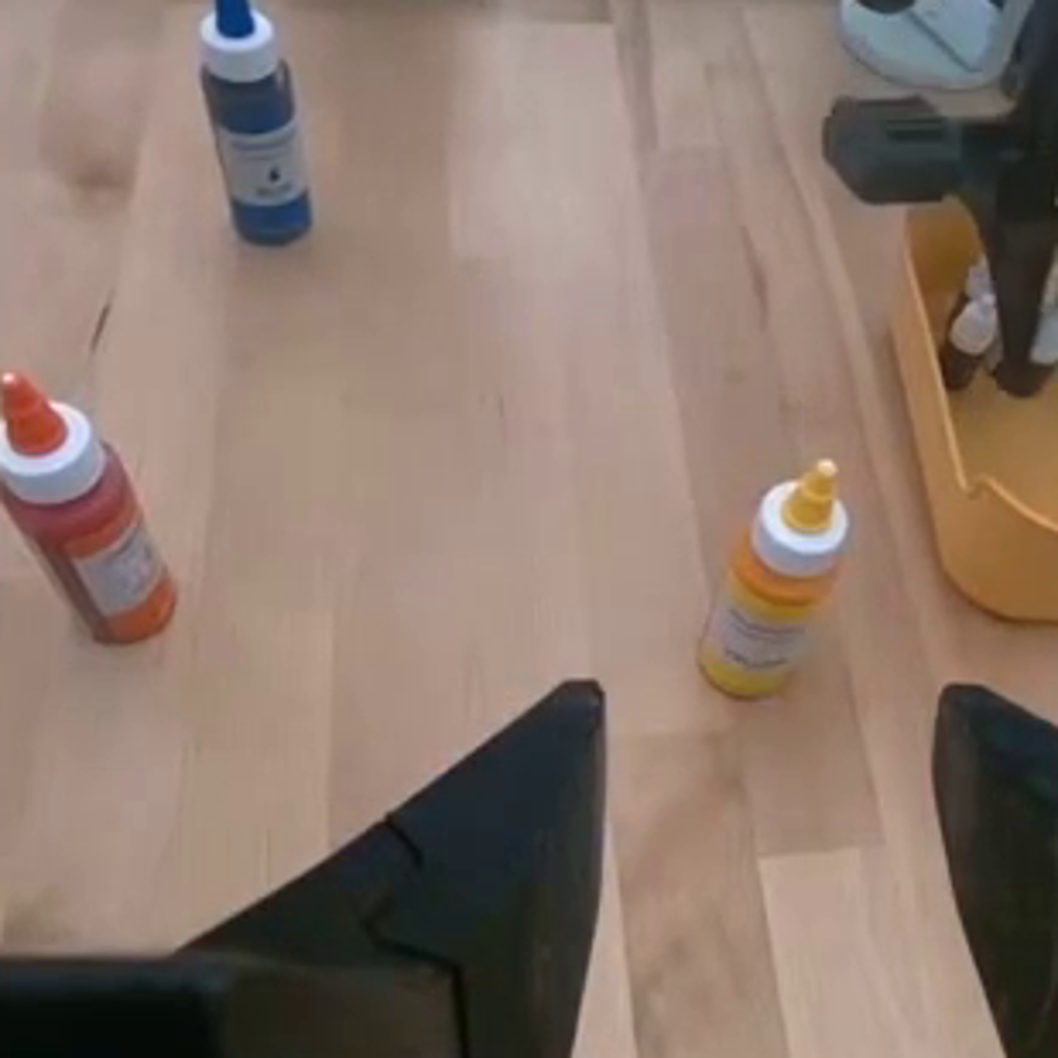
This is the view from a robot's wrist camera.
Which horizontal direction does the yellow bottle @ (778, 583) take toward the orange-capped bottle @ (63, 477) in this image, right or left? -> left
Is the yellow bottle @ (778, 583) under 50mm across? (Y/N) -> Y
